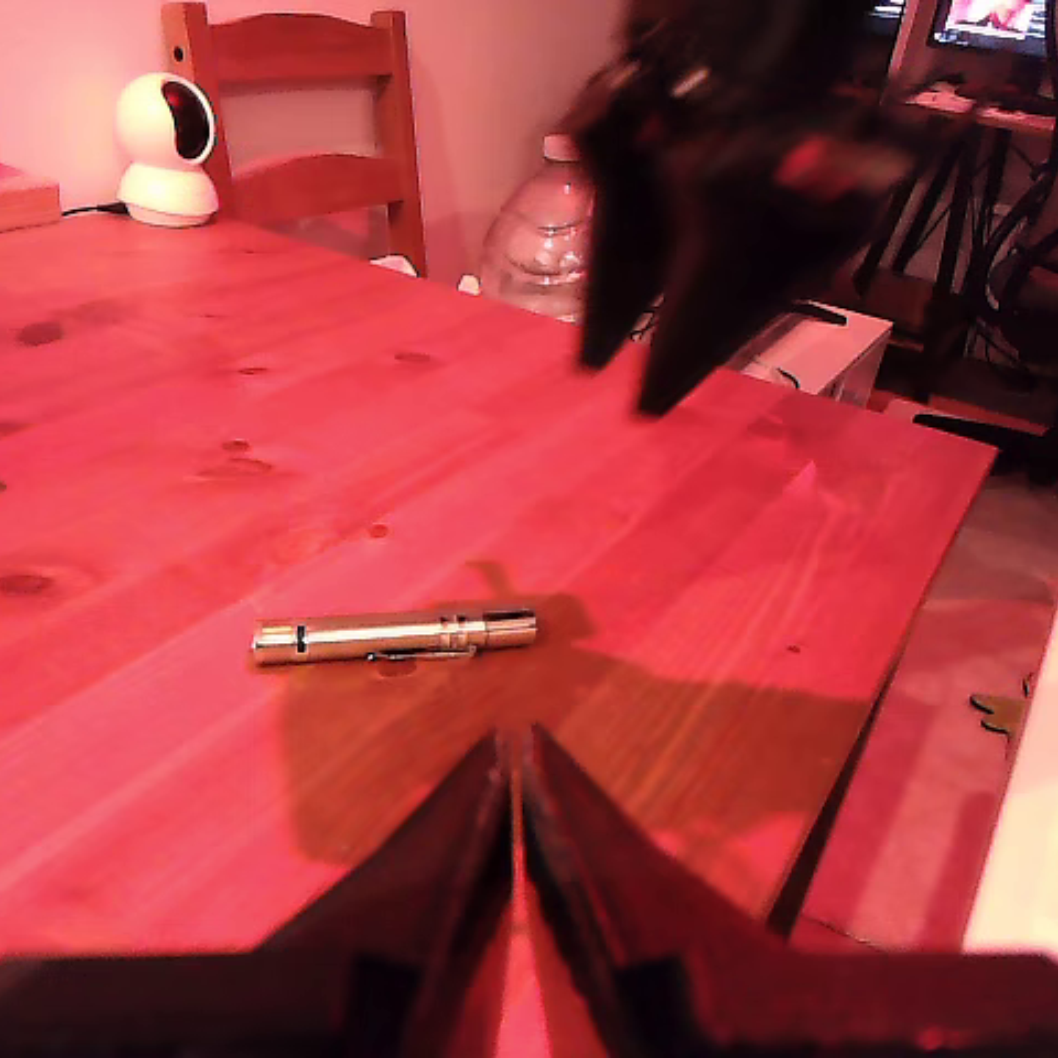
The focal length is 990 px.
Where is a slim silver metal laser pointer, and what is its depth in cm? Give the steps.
Pixel: (393, 640)
Edges: (251, 645), (539, 627)
Size in pixels = sqrt((539 - 251)^2 + (645 - 627)^2) = 289 px
Actual size ≈ 11.2 cm
Depth = focal length * actual size / size in pixels = 990 * 11.2 / 289 = 38.4 cm
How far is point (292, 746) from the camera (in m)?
0.345
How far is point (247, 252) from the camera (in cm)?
85.5
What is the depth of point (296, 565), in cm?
44.3
